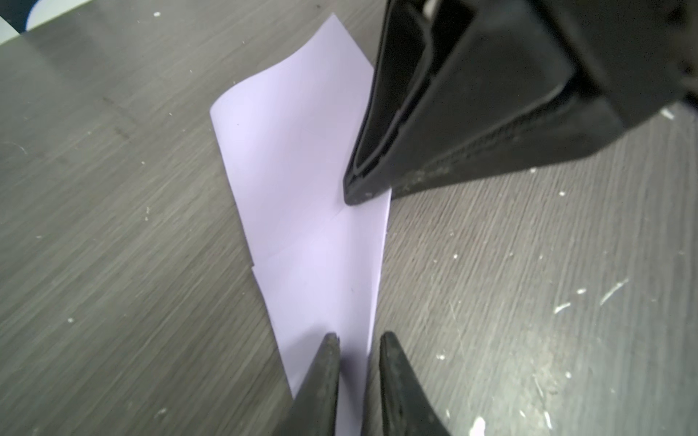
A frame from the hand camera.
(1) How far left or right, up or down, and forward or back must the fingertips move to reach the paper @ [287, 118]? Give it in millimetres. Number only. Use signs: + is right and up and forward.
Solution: -49, 63, 127
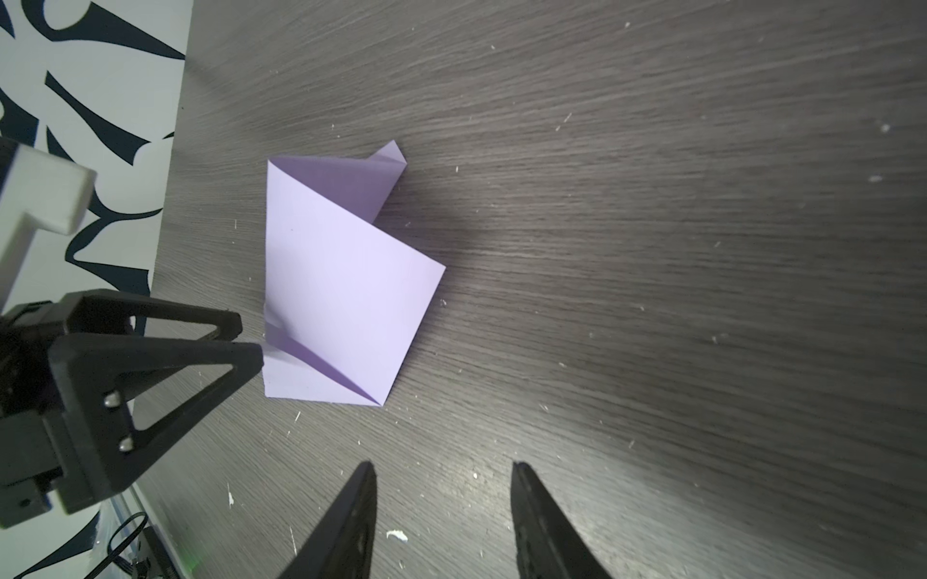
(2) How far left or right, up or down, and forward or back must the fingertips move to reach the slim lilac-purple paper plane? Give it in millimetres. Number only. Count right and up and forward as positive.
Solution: -46, 13, 93
